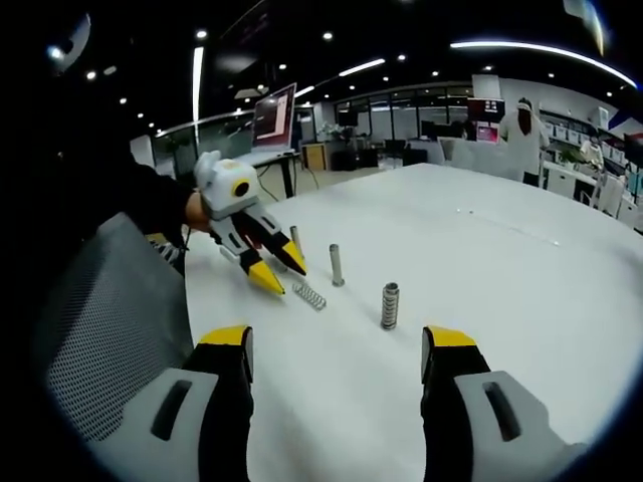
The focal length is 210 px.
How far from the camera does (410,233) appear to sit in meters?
0.388

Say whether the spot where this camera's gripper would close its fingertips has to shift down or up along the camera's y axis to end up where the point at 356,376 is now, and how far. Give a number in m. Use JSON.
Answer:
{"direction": "down", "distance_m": 0.064}

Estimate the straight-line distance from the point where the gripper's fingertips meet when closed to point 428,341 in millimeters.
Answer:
60

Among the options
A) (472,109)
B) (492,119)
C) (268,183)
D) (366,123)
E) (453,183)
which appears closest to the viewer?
(453,183)

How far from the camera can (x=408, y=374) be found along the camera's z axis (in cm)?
15.3

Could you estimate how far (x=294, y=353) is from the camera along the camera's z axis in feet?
0.625

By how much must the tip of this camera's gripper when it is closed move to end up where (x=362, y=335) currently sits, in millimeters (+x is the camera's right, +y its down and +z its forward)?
(30, 42, 78)

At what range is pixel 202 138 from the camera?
4213 mm

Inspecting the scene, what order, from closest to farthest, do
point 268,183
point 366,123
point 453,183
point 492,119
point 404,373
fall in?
1. point 404,373
2. point 453,183
3. point 492,119
4. point 268,183
5. point 366,123

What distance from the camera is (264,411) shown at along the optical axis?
0.432ft

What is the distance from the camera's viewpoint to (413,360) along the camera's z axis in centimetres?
16.4

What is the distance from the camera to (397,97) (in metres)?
4.389

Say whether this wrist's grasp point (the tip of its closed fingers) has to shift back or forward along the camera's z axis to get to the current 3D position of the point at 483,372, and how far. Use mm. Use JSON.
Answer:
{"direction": "back", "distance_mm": 76}

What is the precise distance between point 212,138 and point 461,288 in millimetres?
5745

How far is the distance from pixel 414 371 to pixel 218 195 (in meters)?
0.282

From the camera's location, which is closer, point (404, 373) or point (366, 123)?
point (404, 373)

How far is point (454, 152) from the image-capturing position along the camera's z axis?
105.1 centimetres

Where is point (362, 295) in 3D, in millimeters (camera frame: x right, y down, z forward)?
(41, 74, 258)

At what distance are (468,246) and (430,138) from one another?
15.431 feet

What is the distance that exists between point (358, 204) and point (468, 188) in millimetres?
436

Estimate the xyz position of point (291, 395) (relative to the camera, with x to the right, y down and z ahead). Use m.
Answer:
(-0.034, 0.140, 0.148)

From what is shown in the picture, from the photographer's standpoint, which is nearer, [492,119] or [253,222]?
[253,222]

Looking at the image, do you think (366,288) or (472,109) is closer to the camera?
(366,288)

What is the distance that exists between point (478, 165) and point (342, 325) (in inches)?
47.75

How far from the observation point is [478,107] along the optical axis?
226.0cm

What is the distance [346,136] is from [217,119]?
3331 mm

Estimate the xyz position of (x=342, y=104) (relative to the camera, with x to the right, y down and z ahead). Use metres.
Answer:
(0.350, -3.756, 5.245)
